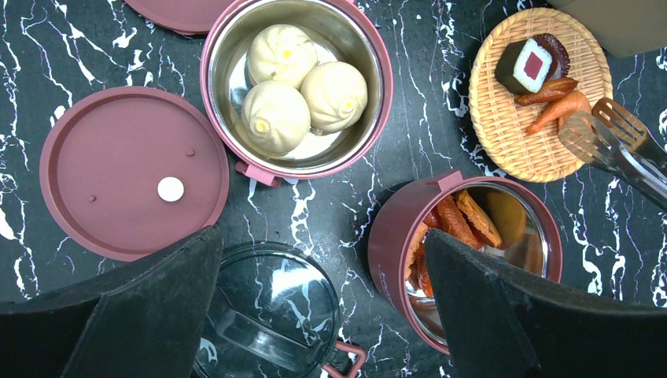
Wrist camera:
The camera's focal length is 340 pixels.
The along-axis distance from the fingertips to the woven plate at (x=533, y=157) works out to 7.0 inches.
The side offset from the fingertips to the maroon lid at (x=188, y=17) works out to 4.6 inches to the left.
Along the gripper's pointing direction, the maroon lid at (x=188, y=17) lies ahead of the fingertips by 8.4 inches.
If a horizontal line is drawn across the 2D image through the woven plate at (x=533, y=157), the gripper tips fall below it.
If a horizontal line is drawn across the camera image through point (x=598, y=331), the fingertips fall above it.
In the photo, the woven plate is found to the right of the gripper.
